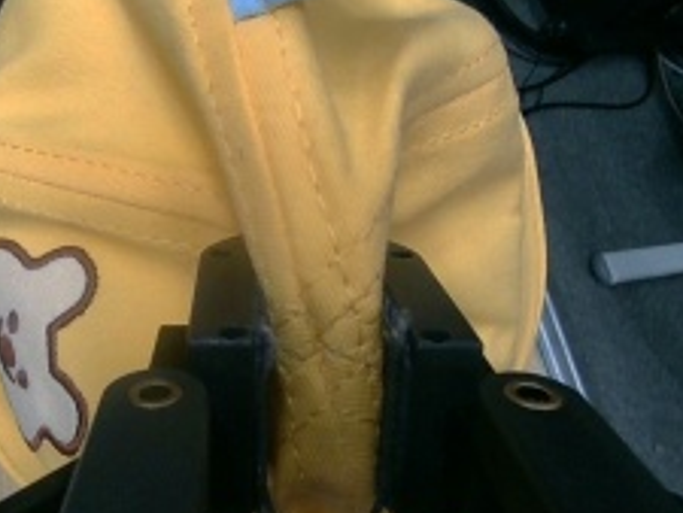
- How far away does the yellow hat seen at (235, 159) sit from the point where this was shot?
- 85mm
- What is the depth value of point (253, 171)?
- 85mm
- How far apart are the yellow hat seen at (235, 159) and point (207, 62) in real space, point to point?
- 13mm
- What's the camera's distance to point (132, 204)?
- 116mm
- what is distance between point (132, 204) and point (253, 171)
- 41mm
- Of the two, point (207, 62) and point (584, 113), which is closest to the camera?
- point (207, 62)
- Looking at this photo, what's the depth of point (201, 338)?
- 76mm
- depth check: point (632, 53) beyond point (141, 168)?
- yes
